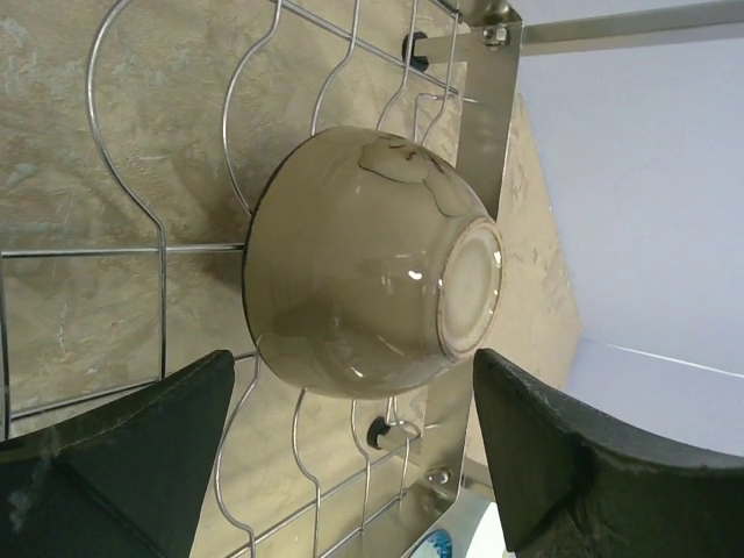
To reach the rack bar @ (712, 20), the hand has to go right.
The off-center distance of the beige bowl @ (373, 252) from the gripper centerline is 0.7 centimetres to the right.
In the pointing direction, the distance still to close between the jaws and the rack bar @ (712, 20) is 12.3 centimetres.
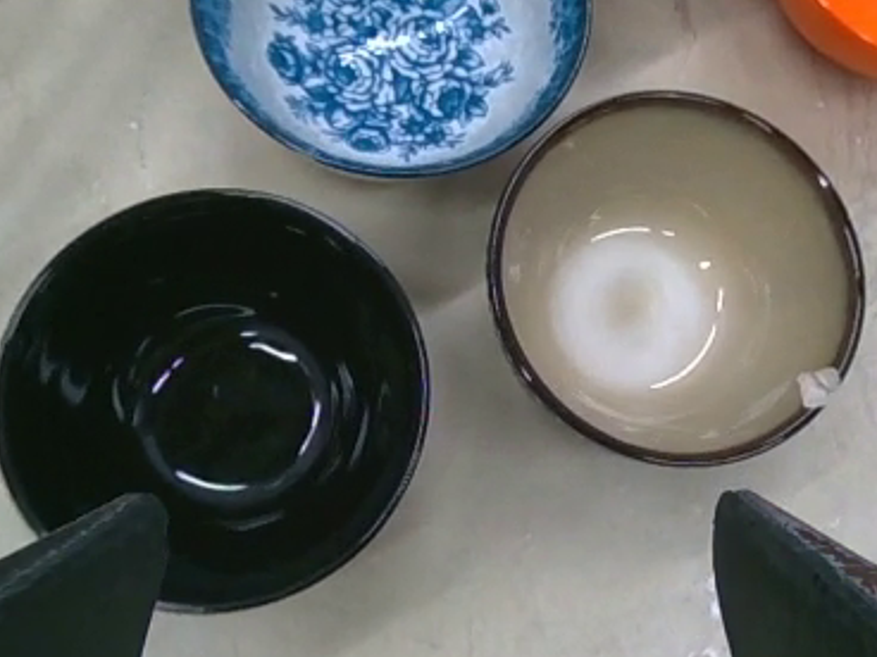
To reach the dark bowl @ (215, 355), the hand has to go left.
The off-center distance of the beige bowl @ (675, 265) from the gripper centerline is 7.4 centimetres to the right.
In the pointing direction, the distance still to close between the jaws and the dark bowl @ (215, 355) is 11.5 centimetres.
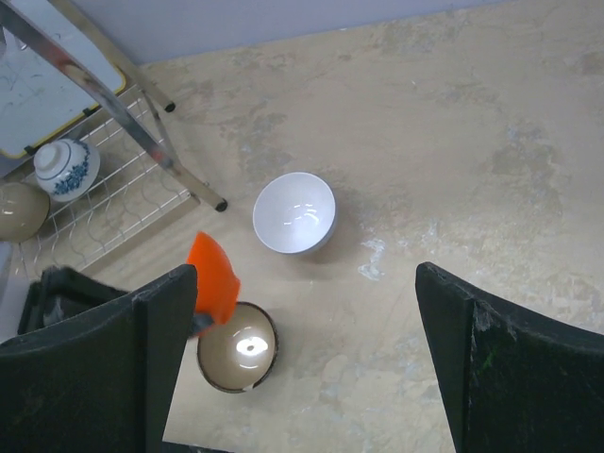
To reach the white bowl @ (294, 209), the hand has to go left.
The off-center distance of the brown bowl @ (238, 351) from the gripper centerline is 9.8 centimetres to the left.
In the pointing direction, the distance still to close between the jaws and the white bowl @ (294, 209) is 27.8 centimetres.
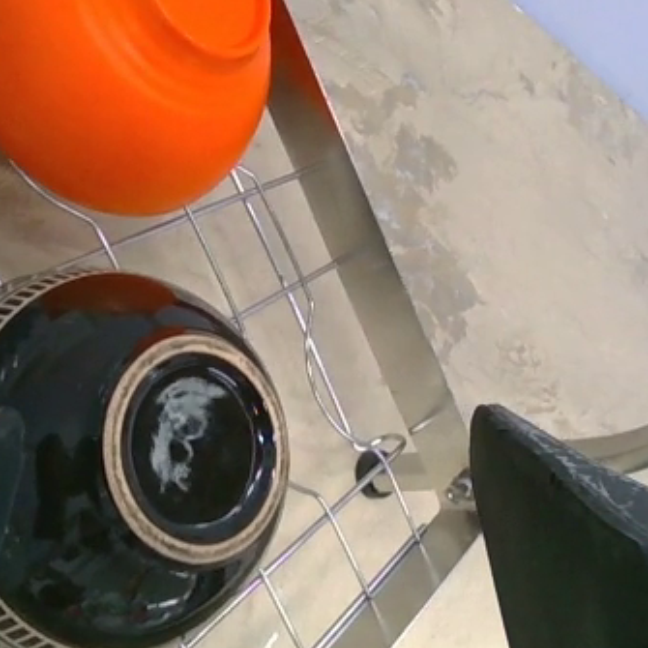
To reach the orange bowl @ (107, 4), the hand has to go left.
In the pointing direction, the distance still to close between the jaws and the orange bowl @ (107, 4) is 11.5 centimetres.
